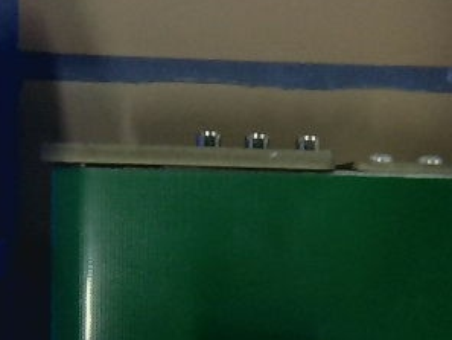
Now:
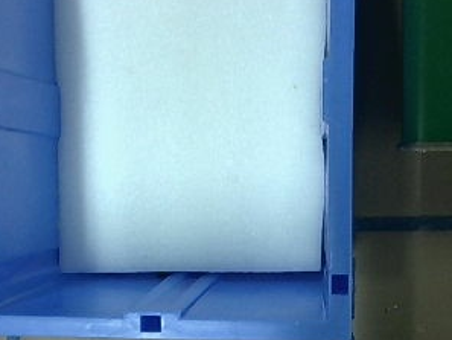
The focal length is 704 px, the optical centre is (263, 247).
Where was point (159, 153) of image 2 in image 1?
out of view
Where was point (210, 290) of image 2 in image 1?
out of view
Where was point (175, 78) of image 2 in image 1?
out of view
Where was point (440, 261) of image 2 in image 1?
out of view
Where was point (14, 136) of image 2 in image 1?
out of view
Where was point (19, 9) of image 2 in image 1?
out of view
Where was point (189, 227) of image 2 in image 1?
out of view
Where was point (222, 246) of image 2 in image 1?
out of view
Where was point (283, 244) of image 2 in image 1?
out of view
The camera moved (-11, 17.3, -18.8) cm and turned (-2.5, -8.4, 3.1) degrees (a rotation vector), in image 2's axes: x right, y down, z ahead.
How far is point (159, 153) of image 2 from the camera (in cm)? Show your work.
In image 1: out of view, so can't triangulate
Estimated depth: about 49.6 cm
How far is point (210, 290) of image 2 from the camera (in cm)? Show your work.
In image 1: out of view, so can't triangulate
Estimated depth: about 47.9 cm
